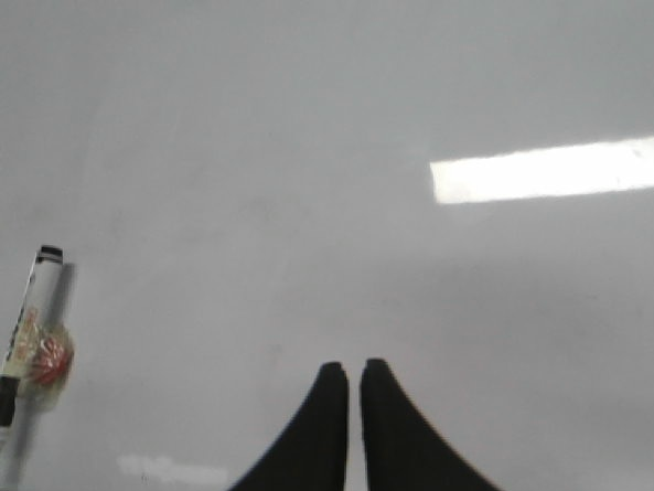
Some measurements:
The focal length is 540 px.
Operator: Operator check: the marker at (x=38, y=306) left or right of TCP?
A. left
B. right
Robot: A
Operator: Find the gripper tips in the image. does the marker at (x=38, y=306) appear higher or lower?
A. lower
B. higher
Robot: B
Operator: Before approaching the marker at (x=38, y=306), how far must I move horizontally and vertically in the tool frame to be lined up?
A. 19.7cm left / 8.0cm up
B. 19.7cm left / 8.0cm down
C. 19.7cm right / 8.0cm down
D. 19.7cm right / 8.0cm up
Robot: B
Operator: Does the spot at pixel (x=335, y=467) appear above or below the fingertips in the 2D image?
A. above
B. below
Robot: B
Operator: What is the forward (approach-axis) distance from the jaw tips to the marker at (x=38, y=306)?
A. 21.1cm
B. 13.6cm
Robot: A
